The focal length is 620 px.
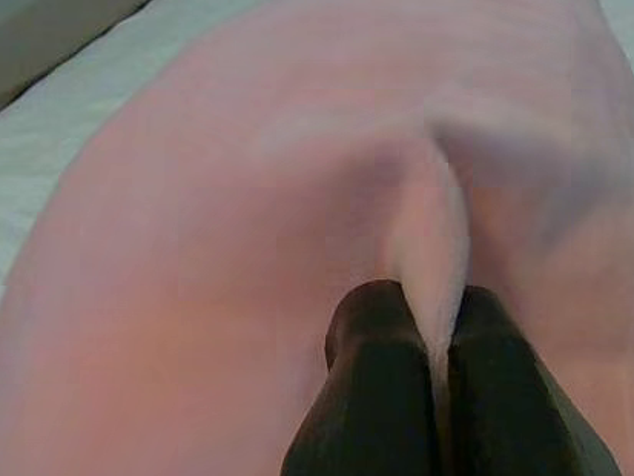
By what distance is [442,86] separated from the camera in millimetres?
131

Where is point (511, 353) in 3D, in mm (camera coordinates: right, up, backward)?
(22, -13, -70)

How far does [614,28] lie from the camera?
0.408 m

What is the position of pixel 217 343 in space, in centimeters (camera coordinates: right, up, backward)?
(-1.7, -1.9, -11.2)

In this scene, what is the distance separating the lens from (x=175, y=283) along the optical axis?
0.120 m

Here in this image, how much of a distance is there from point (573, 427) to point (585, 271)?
6.8 centimetres

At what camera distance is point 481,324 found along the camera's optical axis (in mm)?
76

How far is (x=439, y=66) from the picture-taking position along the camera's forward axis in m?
0.143

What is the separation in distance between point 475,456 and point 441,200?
4.2 centimetres

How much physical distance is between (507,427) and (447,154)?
5.7cm

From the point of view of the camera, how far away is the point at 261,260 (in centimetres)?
11.3

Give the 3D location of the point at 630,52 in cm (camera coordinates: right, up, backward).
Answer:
(19.5, 11.6, -37.7)

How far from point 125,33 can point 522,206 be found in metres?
0.868

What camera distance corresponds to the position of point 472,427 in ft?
0.207

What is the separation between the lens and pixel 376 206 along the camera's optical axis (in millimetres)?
103

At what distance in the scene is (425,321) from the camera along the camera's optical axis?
80 millimetres

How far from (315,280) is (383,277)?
1.8 centimetres

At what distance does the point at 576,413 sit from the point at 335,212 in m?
0.054
